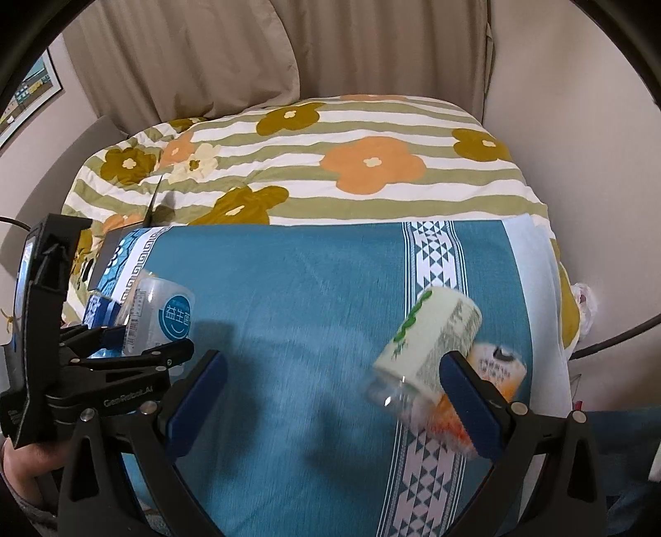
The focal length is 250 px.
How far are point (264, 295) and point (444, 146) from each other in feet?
2.374

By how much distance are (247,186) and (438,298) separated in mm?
661

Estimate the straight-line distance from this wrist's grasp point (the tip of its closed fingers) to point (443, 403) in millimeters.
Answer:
98

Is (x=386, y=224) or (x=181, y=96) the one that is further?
(x=181, y=96)

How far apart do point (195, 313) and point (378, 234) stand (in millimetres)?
241

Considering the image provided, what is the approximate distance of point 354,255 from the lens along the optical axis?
11.16 inches

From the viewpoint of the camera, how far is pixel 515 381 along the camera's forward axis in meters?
0.145

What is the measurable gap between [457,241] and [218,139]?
1.010m

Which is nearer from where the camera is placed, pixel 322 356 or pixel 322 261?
pixel 322 356

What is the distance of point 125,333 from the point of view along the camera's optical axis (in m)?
0.148

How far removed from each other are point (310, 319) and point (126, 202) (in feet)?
3.442

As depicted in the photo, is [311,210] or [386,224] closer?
[386,224]

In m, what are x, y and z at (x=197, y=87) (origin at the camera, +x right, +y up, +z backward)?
(-0.733, 1.055, -0.935)

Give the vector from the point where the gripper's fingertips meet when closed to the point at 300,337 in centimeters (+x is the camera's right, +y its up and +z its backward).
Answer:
(-3.2, -1.8, -11.5)

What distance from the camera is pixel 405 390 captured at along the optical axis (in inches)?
6.28

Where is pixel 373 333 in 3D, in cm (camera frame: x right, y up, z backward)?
(3.9, -4.9, -23.6)

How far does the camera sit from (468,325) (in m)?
0.171

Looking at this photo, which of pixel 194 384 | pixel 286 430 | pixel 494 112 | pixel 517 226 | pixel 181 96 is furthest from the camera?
pixel 181 96

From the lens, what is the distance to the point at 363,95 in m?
0.927

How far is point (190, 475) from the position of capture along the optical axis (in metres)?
0.175

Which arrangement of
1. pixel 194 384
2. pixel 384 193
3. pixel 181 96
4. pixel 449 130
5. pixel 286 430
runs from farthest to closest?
pixel 181 96
pixel 449 130
pixel 384 193
pixel 286 430
pixel 194 384

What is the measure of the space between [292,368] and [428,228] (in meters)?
0.232

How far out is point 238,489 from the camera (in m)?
0.169

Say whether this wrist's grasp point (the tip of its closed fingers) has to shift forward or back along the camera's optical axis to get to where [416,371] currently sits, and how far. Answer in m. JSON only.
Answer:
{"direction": "forward", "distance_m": 0.027}

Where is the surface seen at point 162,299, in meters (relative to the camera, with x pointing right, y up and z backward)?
(-0.135, -0.015, -0.170)

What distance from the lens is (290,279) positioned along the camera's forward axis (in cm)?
27.8

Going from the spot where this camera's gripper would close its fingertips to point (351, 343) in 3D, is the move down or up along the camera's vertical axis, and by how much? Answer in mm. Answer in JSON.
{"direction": "down", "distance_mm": 22}
